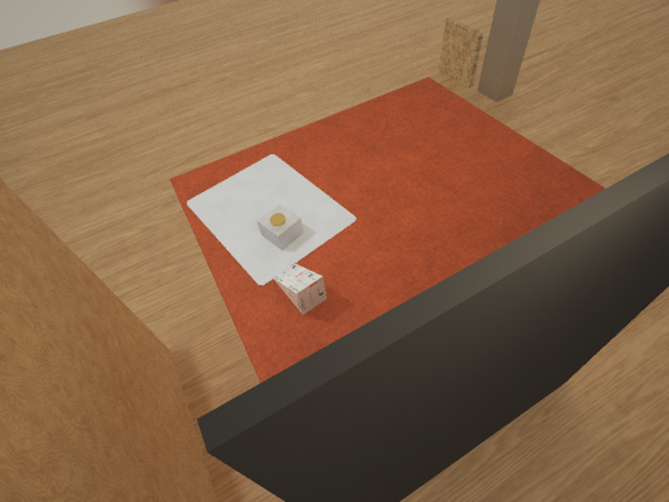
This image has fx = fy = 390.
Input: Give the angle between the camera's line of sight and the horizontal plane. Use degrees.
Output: 51 degrees
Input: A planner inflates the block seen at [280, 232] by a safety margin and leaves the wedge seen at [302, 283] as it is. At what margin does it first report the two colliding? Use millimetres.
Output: 50 mm
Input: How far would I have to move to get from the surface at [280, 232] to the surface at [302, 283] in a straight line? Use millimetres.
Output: 161 mm
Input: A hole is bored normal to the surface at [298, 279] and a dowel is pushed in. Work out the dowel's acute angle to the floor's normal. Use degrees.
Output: 34 degrees
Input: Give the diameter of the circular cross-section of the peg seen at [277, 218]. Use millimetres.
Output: 35 mm
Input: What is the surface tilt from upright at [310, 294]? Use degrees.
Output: 1 degree
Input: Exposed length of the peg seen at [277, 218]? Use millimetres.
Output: 6 mm
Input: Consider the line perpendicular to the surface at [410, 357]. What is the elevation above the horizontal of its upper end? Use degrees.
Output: 0 degrees
